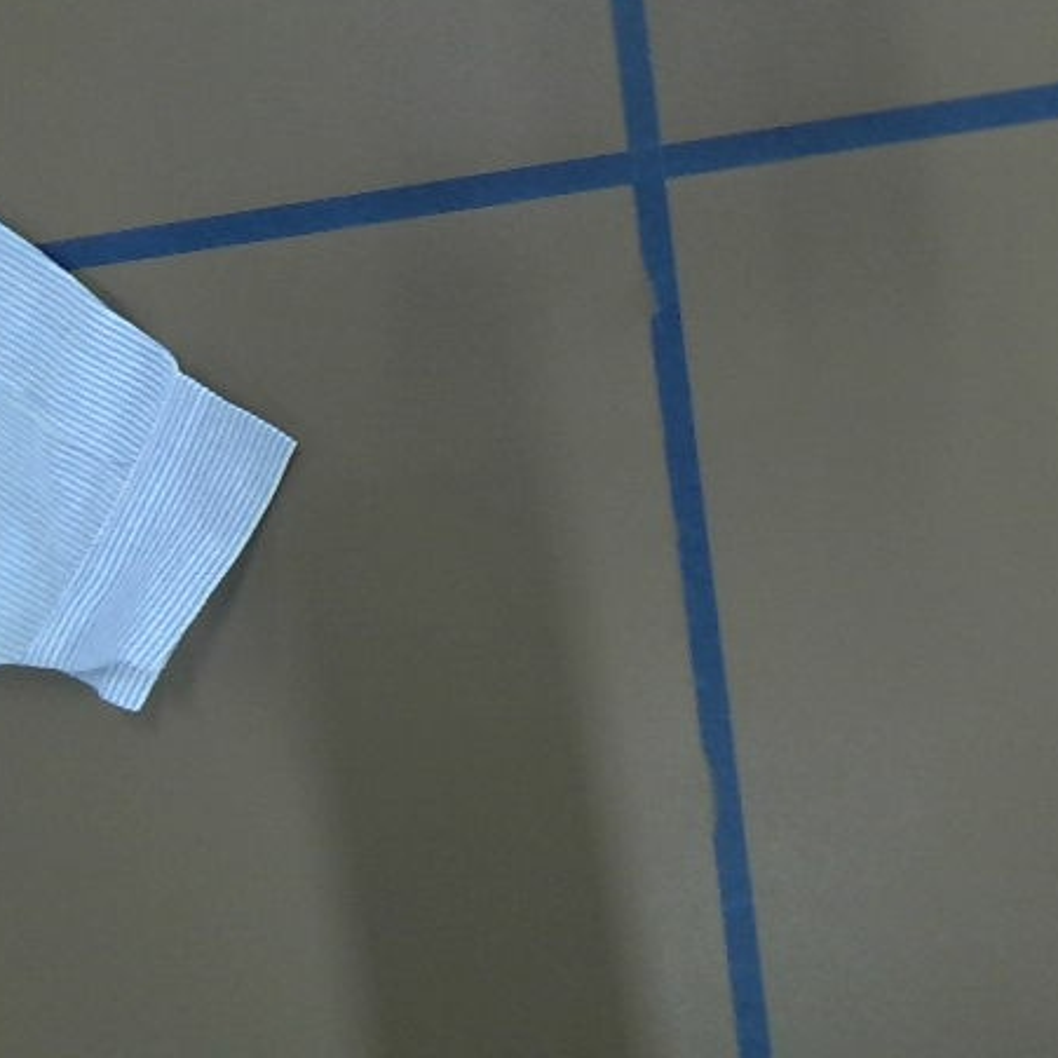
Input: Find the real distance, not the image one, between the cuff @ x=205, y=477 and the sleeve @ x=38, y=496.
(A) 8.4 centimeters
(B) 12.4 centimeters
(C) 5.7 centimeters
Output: (C) 5.7 centimeters
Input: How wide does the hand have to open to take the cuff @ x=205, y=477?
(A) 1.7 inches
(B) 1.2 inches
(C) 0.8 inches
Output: (A) 1.7 inches
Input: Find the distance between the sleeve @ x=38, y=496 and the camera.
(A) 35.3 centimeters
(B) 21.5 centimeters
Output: (A) 35.3 centimeters
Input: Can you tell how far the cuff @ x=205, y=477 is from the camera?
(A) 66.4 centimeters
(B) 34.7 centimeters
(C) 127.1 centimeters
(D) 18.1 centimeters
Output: (B) 34.7 centimeters
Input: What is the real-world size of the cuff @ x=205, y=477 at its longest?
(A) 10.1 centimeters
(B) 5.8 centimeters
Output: (A) 10.1 centimeters
